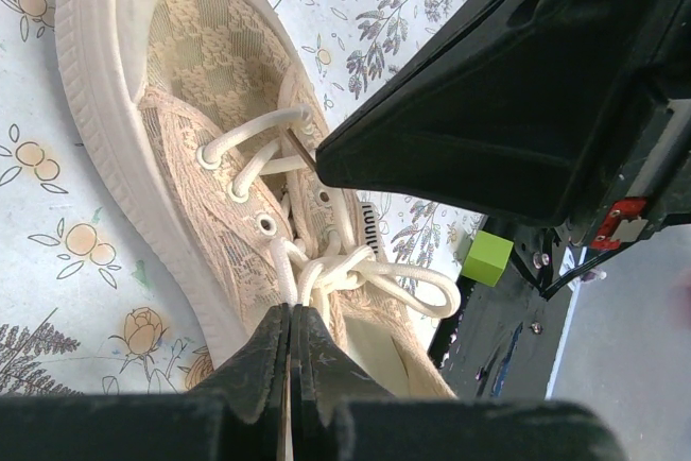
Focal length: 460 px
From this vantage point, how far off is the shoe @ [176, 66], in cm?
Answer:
It's 16.7 cm away.
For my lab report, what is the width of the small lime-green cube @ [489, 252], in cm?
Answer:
Best guess: 2.6 cm.
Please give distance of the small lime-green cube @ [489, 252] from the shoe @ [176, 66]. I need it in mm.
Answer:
Roughly 239 mm.
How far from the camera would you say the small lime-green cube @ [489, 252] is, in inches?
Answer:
Maybe 12.4 in.
